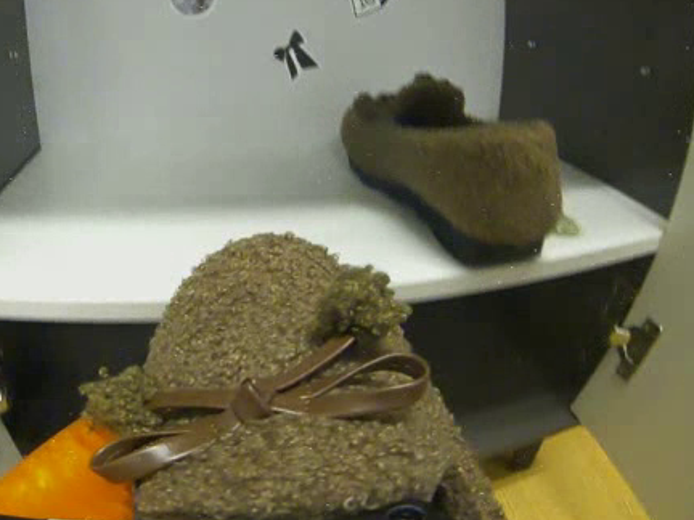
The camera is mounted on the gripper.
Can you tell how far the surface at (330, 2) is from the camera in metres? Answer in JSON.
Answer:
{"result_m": 0.431}
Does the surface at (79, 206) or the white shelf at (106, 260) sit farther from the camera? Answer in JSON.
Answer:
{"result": "surface at (79, 206)"}
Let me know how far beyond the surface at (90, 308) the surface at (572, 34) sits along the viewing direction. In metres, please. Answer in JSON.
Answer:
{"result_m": 0.166}
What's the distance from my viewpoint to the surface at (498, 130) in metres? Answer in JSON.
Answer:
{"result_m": 0.258}
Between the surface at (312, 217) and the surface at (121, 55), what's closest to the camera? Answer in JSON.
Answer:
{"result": "surface at (312, 217)"}
